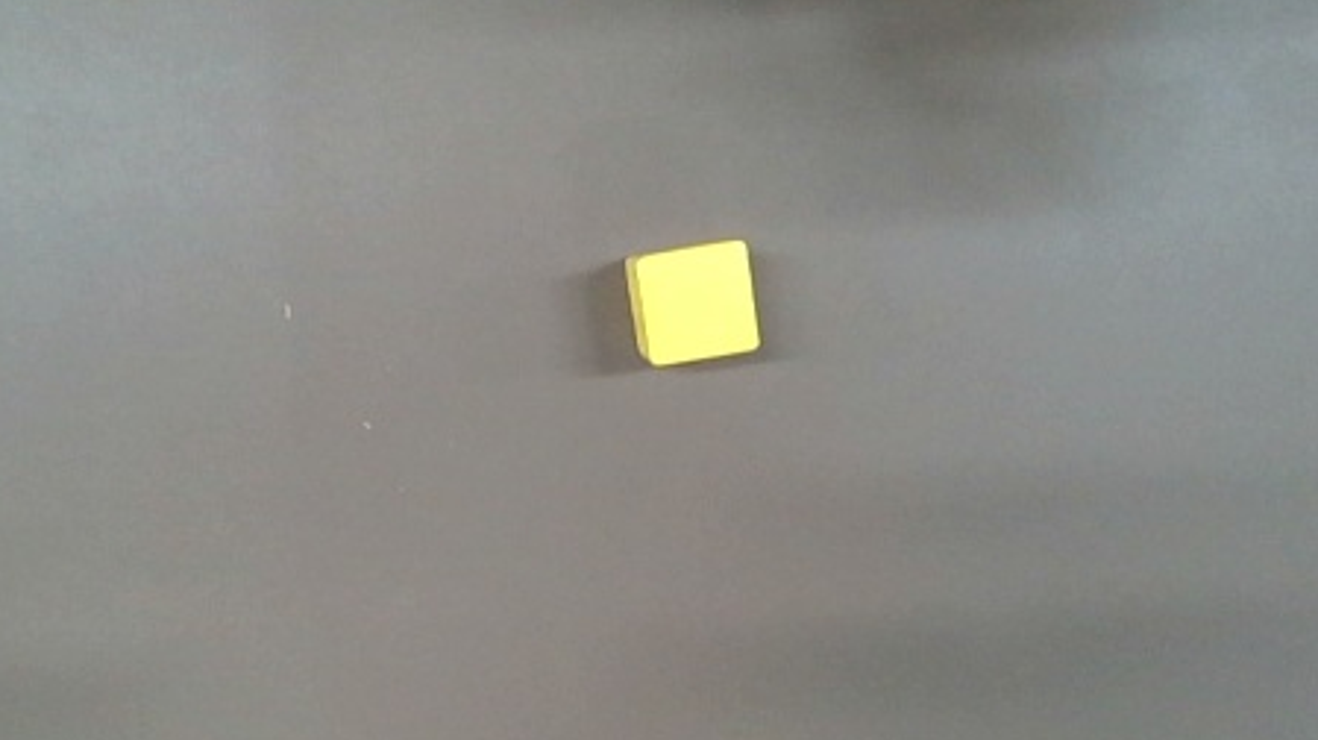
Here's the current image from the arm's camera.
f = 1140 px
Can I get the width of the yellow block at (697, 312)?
53 mm.
